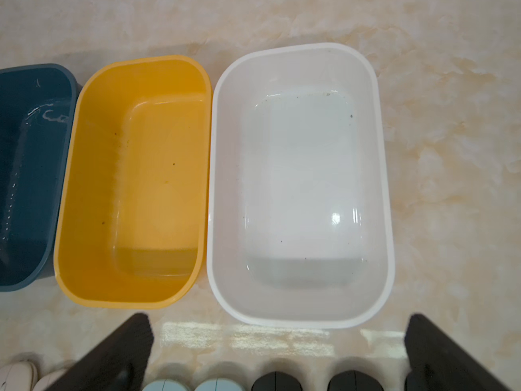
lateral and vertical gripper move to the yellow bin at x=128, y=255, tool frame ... left: 184 millimetres; down: 133 millimetres
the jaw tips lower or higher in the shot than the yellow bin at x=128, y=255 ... lower
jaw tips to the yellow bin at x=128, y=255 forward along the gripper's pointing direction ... 189 millimetres
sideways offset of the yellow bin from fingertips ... left: 184 millimetres
